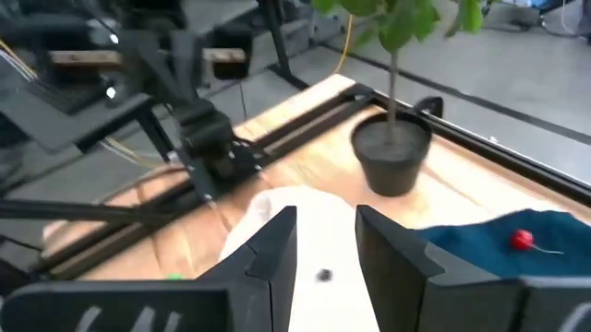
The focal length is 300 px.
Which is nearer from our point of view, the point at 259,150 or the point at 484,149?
the point at 484,149

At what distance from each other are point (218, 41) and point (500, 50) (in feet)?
9.061

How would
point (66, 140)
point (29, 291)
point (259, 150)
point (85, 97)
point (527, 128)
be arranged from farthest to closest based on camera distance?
point (527, 128)
point (85, 97)
point (66, 140)
point (259, 150)
point (29, 291)

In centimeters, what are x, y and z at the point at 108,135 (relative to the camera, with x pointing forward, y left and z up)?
(79.8, 51.8, 8.6)

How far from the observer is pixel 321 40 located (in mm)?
3252

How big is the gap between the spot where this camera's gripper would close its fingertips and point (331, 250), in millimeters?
307

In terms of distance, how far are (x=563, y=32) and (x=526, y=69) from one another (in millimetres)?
685

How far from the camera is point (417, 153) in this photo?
1.376 feet

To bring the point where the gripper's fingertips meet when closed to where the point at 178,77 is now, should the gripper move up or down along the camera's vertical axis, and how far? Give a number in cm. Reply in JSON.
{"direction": "up", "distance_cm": 10.4}

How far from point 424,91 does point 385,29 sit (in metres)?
2.089

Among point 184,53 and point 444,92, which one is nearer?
point 184,53

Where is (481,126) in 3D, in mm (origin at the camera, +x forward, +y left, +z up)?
(1773, -1073, 240)

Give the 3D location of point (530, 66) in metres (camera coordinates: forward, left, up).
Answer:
(2.121, -1.638, 0.718)

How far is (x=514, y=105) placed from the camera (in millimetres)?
1849

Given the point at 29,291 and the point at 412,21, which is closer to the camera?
the point at 29,291

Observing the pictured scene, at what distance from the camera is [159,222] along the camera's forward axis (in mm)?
530

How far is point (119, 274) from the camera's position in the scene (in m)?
0.483

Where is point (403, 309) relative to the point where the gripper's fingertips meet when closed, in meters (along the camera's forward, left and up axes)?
(-0.041, -0.013, -0.014)

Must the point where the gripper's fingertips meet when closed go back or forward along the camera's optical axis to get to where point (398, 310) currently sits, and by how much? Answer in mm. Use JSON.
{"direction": "back", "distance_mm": 39}

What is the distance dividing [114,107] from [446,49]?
261.5cm

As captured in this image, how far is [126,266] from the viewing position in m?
0.491

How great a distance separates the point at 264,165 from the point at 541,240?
0.446 metres

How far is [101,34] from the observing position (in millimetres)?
263

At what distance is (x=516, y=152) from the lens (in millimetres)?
484

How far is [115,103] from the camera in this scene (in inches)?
32.31

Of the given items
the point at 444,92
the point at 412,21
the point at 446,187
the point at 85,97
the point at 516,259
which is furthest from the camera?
the point at 444,92

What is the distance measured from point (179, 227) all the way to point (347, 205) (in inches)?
11.83
